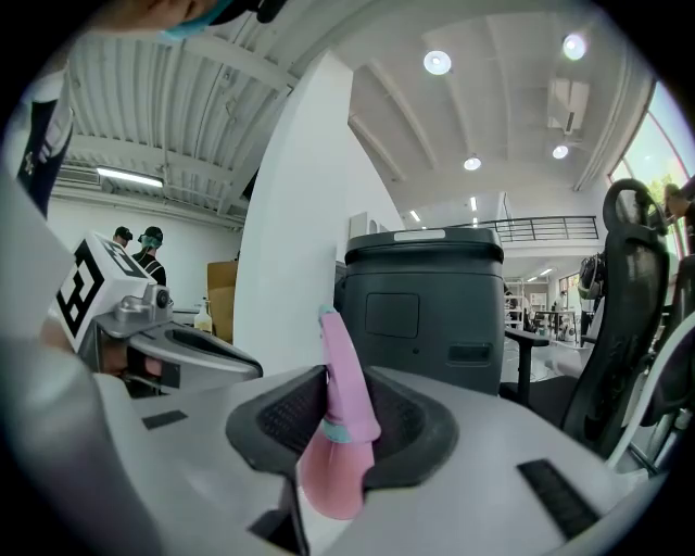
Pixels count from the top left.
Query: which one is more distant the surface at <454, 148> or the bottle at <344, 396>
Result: the surface at <454, 148>
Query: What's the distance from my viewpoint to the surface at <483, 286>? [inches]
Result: It's about 14.3 inches away.
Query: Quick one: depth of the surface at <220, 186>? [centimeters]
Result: The camera is 202.6 centimeters from the surface at <220, 186>.
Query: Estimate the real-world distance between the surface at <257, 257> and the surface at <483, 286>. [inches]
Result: roughly 22.0 inches
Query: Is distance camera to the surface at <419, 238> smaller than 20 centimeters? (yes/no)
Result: No
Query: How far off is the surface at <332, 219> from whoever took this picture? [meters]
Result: About 0.502 meters.
